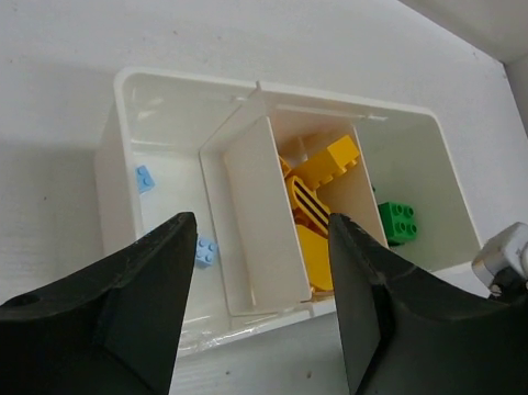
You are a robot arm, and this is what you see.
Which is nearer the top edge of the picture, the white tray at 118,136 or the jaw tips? The white tray at 118,136 is closer to the top edge than the jaw tips.
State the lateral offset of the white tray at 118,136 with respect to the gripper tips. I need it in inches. Looks like 3.0 inches to the left.
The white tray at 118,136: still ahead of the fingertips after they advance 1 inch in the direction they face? Yes
